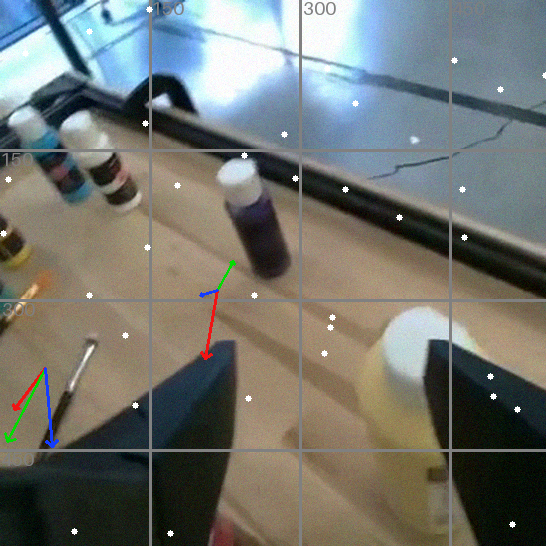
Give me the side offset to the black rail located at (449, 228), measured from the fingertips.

111 millimetres to the right

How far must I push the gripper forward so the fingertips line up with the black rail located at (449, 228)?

274 millimetres

